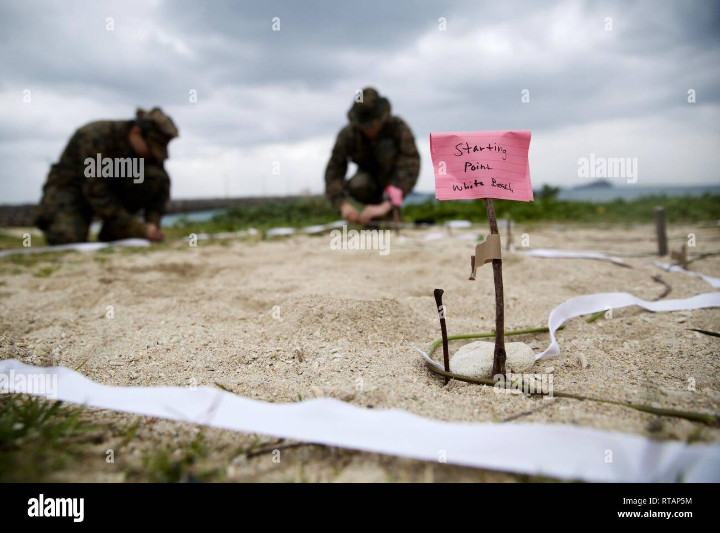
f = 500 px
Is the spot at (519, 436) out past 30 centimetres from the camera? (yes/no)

Yes

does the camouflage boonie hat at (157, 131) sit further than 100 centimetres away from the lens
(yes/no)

Yes

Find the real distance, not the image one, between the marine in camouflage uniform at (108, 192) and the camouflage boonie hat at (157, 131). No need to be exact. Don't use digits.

Forty-two centimetres

